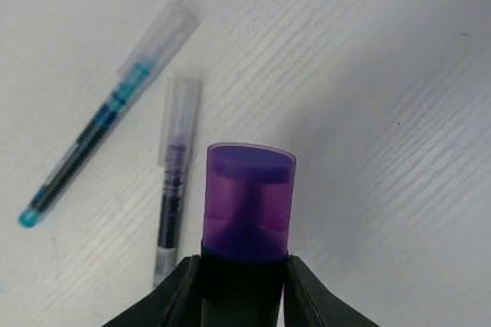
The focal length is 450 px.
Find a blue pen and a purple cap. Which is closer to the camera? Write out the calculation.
Blue pen: pixel (175, 23), depth ≈ 20.1 cm
Purple cap: pixel (249, 189), depth ≈ 12.7 cm
Compare the depths: 12.7 < 20.1
Closer: purple cap
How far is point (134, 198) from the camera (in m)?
0.227
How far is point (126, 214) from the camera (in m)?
0.230
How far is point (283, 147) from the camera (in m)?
0.206
